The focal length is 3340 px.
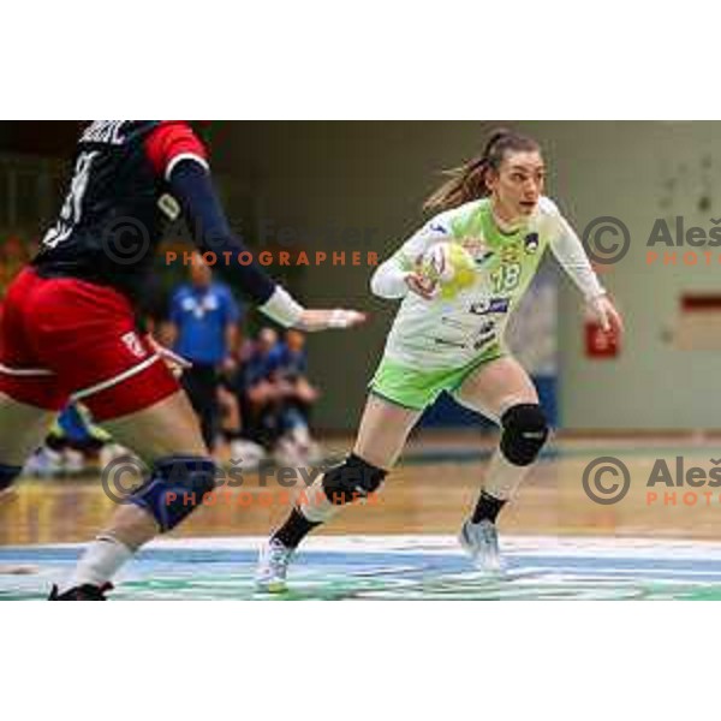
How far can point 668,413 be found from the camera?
5071 centimetres

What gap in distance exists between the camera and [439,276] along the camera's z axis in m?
12.8

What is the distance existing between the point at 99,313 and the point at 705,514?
33.5 ft

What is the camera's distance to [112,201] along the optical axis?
11584 millimetres

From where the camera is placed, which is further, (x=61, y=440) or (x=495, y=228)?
(x=61, y=440)

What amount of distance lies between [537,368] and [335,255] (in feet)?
12.1

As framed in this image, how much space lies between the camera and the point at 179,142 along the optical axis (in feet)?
37.4

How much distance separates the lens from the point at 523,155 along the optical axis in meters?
13.4

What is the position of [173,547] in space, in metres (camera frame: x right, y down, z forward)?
(-0.95, 0.95, 16.94)

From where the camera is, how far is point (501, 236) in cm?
1362

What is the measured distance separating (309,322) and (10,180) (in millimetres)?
20844

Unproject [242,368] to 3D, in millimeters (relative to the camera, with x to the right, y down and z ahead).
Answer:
(-1209, 80, 34156)

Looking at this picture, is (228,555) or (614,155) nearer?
(228,555)

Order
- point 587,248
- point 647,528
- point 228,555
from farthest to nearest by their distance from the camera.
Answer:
1. point 587,248
2. point 647,528
3. point 228,555

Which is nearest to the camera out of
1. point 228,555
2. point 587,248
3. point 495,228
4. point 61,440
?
point 495,228

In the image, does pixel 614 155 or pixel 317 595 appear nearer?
pixel 317 595

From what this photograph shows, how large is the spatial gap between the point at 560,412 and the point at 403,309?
36483 mm

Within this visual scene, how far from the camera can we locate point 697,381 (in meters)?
50.3

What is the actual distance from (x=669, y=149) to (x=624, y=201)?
106cm

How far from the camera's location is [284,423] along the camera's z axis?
114ft

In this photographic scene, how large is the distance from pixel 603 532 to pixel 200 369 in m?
8.43

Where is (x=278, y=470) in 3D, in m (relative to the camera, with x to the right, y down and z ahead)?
(-0.76, 1.01, 30.70)

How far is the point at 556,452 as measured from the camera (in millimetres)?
37973
